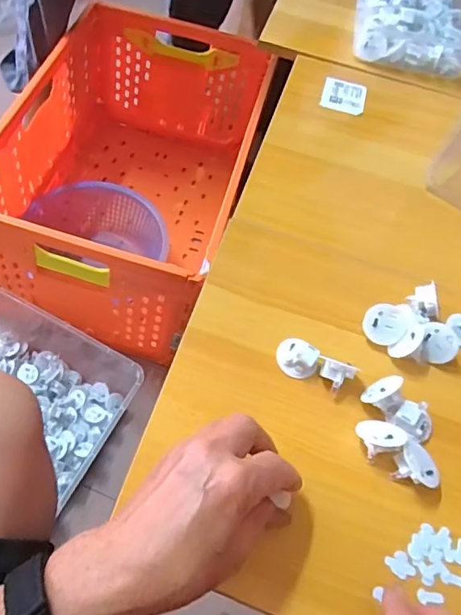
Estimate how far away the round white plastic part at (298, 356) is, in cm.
40.1
